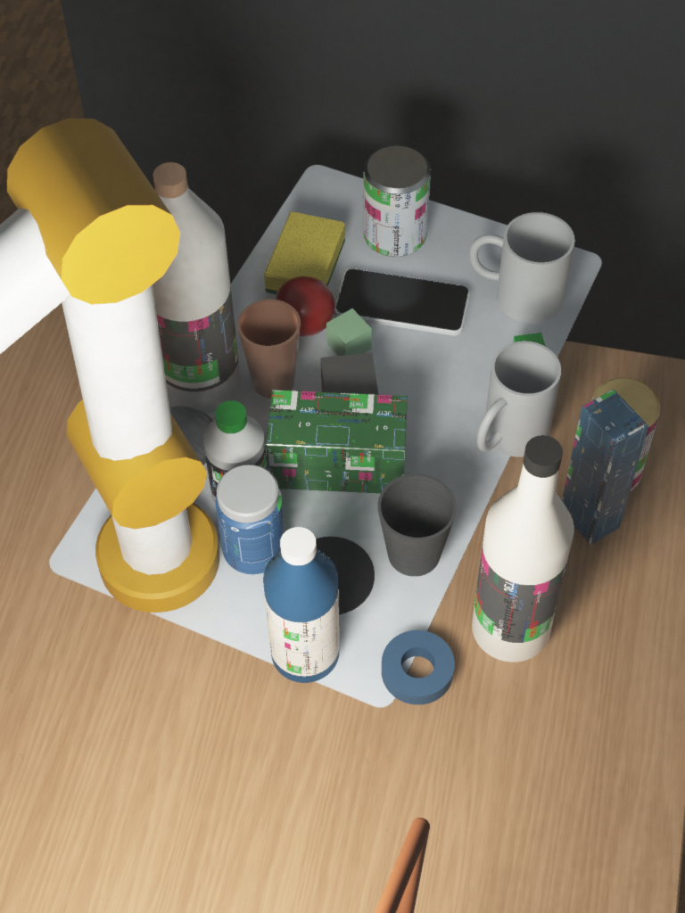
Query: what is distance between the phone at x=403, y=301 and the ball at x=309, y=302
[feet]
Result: 0.4 ft.
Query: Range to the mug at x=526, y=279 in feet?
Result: 5.1 ft.
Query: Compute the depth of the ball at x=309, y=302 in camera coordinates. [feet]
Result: 5.1 ft.
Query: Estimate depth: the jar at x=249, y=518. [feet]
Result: 4.4 ft.
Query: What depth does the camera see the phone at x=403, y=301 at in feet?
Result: 5.3 ft.
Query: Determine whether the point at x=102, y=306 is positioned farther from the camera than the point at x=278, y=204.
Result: Nope.
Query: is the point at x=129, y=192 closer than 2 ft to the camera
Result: Nope.
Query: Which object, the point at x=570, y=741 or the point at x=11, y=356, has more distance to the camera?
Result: The point at x=11, y=356.
